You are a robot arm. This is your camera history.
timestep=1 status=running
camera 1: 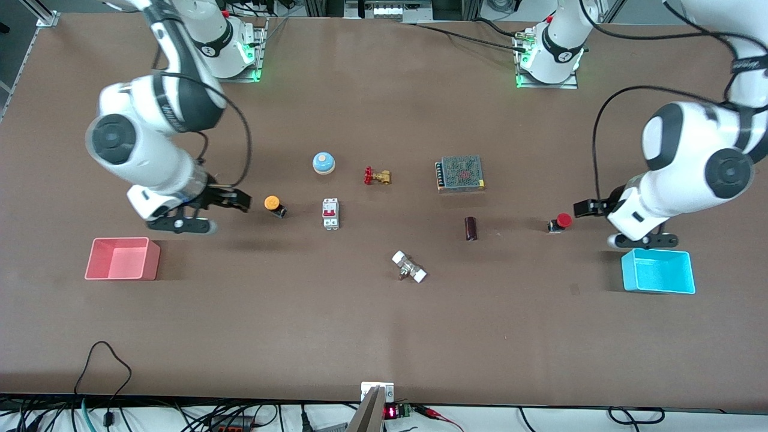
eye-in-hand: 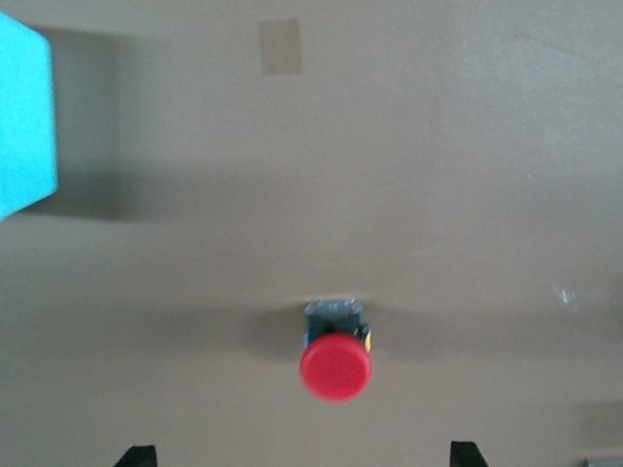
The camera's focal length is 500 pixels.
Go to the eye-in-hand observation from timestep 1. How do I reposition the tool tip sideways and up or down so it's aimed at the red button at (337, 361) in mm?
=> 10 millimeters right, then 3 millimeters up.
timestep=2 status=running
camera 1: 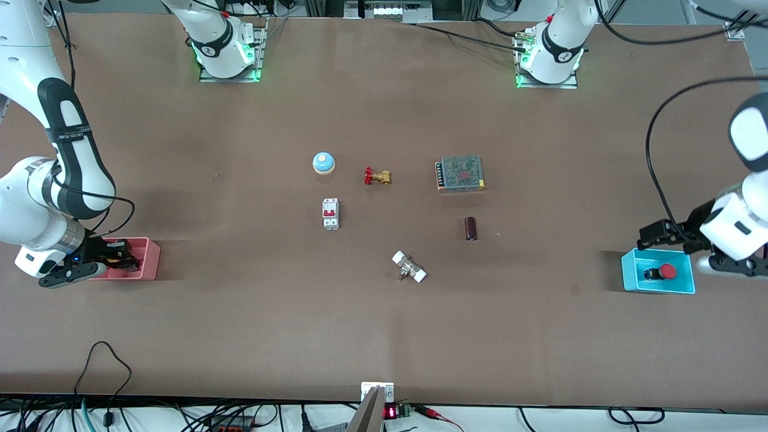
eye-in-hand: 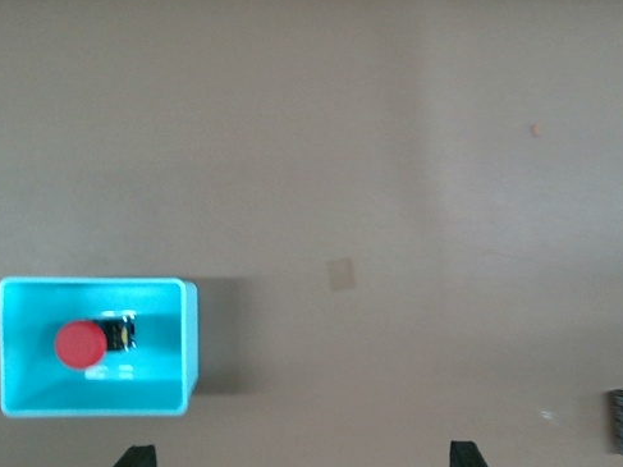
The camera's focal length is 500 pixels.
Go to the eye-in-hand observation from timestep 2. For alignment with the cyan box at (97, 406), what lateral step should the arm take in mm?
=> 187 millimeters left.
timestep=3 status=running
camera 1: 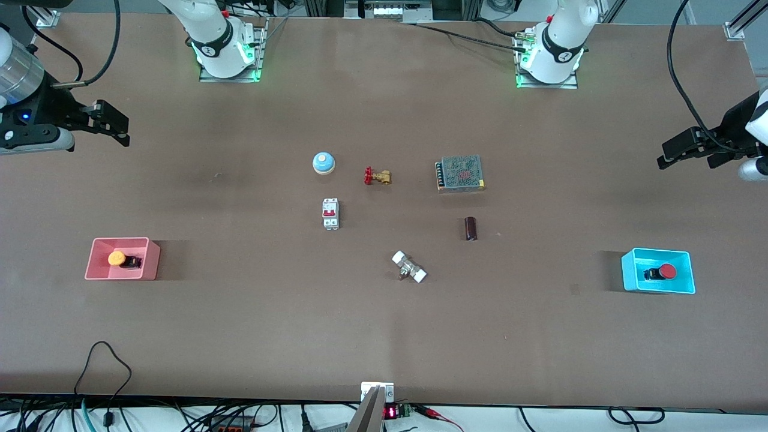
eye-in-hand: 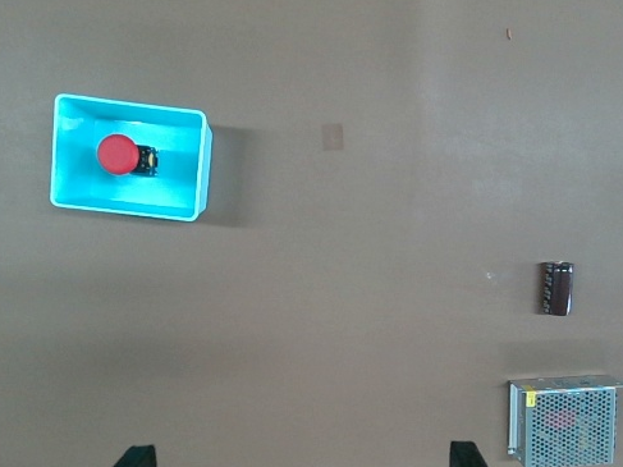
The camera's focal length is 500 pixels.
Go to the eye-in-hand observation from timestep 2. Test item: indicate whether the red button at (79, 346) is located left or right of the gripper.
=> Left.
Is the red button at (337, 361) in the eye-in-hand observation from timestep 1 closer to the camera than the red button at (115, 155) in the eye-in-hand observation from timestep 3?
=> Yep.
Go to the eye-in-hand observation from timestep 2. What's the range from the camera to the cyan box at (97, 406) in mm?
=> Around 405 millimeters.
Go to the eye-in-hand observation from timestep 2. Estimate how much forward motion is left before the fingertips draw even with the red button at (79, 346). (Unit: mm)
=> Around 211 millimeters.
